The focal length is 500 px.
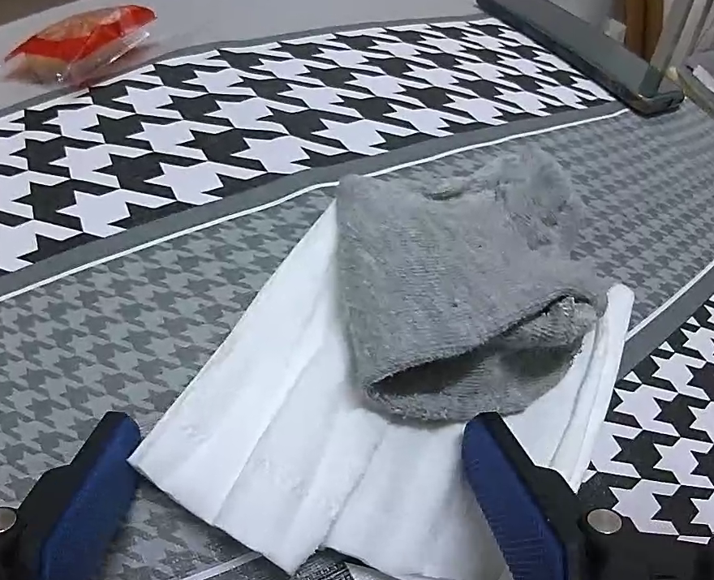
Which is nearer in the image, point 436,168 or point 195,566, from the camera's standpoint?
point 195,566

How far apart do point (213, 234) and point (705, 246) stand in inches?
8.57

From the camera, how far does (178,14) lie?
0.900ft

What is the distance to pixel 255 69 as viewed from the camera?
0.234 m

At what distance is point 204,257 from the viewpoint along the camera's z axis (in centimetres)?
15.5

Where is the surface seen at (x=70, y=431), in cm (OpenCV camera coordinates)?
(-7.5, 3.8, 11.3)

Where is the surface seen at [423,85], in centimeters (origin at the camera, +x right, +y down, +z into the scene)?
(3.6, -10.4, 24.1)

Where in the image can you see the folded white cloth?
(297, 449)

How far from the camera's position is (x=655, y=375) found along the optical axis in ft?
0.486

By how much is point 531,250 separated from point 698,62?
1.432m

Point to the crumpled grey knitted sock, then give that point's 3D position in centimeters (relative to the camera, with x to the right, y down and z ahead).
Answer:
(450, 287), at (2.3, -0.1, 12.3)

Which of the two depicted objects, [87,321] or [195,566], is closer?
[195,566]

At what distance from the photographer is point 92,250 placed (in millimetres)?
151

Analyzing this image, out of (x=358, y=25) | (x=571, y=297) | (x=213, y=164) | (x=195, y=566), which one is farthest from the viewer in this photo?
(x=358, y=25)

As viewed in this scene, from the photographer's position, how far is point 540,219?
0.162m

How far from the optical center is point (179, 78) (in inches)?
8.77

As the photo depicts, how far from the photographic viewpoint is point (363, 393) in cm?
11.9

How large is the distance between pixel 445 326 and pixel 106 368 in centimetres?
9.2

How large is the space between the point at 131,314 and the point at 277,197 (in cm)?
6.7
